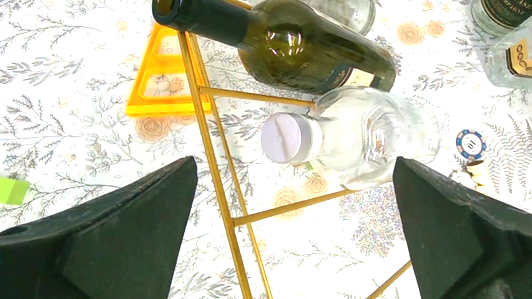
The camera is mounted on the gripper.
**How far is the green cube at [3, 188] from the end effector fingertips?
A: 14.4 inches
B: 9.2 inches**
A: 14.4 inches

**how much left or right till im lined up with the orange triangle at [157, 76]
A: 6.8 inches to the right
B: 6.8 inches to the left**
B: 6.8 inches to the left

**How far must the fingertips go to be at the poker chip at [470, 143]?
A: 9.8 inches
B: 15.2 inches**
B: 15.2 inches

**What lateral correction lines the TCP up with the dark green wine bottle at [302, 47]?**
0.2 inches to the right

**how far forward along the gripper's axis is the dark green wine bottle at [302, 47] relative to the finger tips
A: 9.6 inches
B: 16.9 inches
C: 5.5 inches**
C: 5.5 inches

